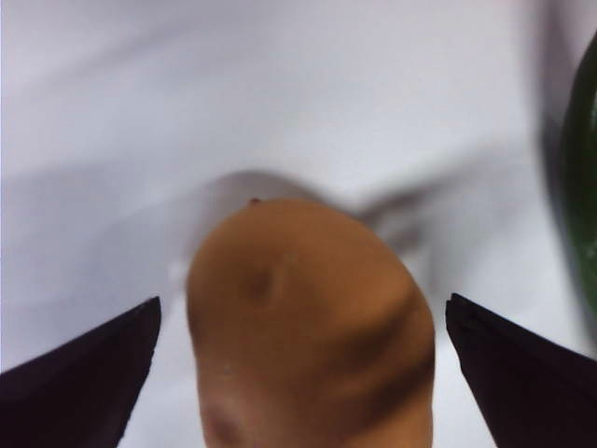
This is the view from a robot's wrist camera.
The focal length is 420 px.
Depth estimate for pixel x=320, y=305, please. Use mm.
The camera is 90 millimetres from pixel x=320, y=305.

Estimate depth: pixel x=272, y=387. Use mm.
That's 88 millimetres.

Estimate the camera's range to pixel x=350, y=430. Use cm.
Roughly 8.8 centimetres from the viewpoint.

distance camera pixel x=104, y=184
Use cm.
Estimated at 14.7 centimetres.

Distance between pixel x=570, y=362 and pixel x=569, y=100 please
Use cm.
They're about 11.6 centimetres apart.

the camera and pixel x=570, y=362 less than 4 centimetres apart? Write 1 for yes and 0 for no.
0

